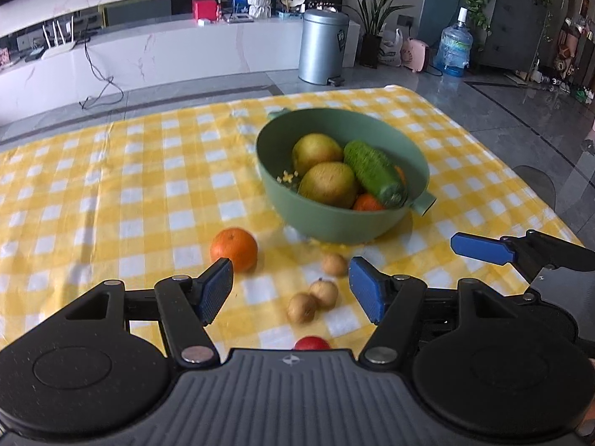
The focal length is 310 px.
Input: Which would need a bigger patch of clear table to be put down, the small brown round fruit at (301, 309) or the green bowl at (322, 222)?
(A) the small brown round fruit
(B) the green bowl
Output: B
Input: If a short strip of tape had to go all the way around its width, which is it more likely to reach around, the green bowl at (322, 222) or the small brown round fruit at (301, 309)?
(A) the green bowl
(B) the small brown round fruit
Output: B
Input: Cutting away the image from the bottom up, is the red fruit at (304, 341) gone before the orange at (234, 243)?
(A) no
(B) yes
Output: B
